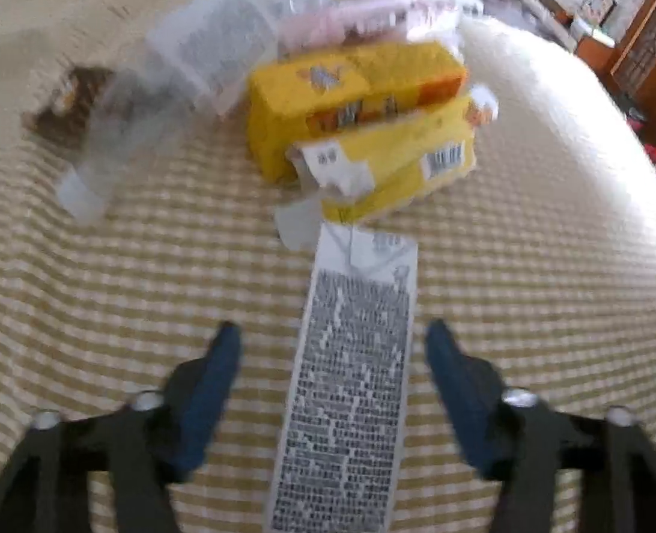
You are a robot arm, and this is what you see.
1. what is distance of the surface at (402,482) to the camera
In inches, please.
6 in.
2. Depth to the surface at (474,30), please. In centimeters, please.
35 cm.
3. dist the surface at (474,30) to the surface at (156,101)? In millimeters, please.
390 mm.
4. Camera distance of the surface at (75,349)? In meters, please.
0.15 m.
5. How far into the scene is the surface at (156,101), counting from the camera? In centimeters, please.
14 cm.
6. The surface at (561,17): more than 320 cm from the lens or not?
No.
